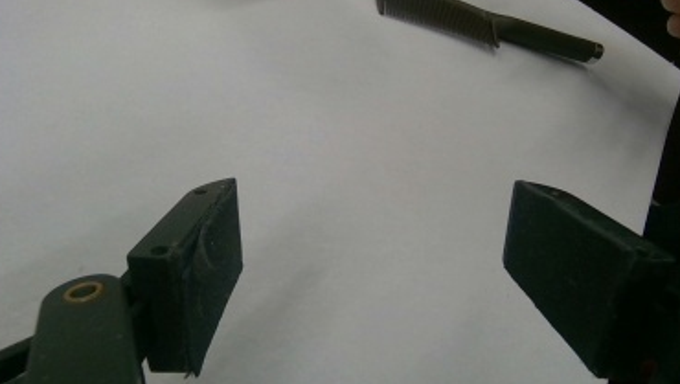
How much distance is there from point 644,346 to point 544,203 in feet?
0.109

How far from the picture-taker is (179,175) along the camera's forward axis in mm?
170

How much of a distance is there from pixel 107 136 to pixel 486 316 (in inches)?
7.31

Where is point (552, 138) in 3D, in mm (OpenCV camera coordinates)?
(155, -39, 293)

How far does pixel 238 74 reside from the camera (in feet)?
0.715

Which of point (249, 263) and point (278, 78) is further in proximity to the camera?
point (278, 78)

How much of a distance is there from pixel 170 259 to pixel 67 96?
6.01 inches

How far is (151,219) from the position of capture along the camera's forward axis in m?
0.154

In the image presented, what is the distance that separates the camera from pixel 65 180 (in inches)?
5.96

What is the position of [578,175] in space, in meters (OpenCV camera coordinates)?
(0.165, -0.011, 0.278)

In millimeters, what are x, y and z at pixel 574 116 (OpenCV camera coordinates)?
(188, -61, 324)

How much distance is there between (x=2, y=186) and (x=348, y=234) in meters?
0.135

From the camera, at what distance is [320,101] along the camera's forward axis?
0.229 meters

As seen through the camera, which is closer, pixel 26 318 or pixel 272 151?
pixel 26 318

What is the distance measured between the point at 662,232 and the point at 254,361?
0.298m

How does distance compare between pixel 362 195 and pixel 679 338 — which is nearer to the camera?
pixel 679 338

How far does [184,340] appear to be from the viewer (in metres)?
0.068

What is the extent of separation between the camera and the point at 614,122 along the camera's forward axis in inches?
13.47

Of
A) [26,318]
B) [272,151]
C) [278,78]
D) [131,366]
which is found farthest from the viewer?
[278,78]

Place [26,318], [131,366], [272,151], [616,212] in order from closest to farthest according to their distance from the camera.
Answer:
[131,366] → [26,318] → [272,151] → [616,212]

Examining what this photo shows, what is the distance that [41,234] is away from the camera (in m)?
0.137

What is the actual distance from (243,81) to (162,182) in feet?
0.260

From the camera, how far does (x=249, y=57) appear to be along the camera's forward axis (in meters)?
0.229
